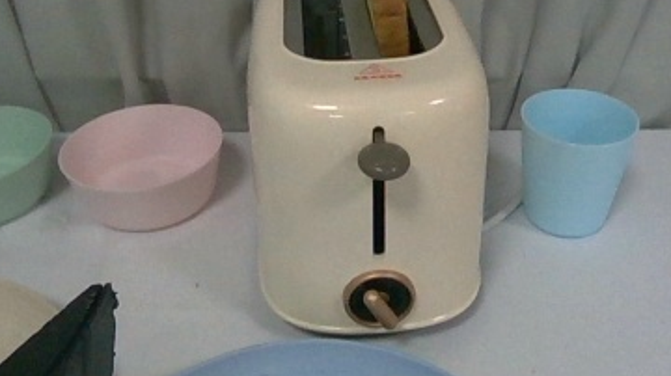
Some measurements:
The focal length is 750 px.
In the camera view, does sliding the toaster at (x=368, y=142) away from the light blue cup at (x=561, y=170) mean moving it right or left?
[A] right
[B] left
B
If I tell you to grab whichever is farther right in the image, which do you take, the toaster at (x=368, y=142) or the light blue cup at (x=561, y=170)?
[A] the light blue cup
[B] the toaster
A
